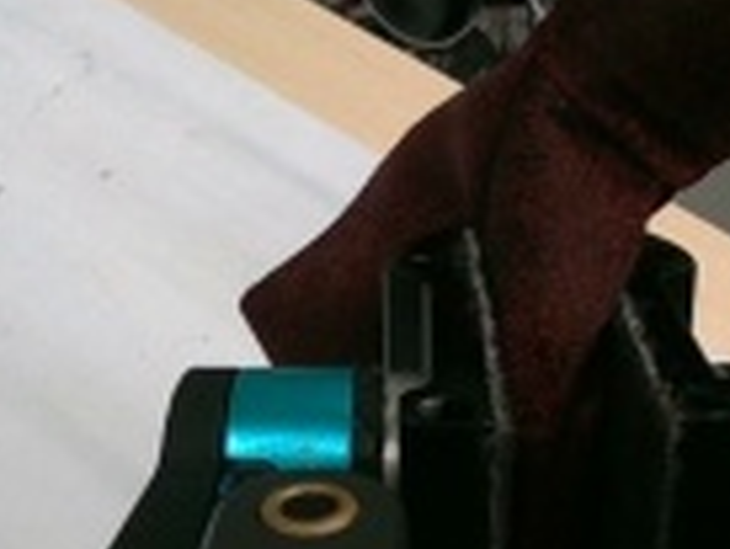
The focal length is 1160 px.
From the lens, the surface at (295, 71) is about 425 millimetres away.
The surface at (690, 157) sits 86 millimetres from the camera.
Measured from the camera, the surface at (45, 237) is 334 millimetres away.
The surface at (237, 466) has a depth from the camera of 83 millimetres.
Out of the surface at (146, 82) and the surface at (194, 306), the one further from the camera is the surface at (146, 82).
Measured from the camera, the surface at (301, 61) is 430 millimetres away.
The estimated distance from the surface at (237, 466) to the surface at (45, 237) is 266 millimetres.
